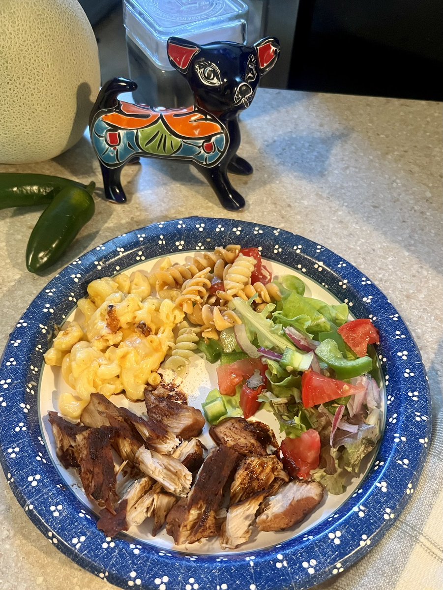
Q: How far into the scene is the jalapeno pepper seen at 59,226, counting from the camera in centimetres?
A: 55.5
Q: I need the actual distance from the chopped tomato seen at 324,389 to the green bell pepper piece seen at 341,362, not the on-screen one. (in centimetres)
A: 2.1
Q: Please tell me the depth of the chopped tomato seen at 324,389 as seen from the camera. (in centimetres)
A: 45.5
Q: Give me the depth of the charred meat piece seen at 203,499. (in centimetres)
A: 42.9
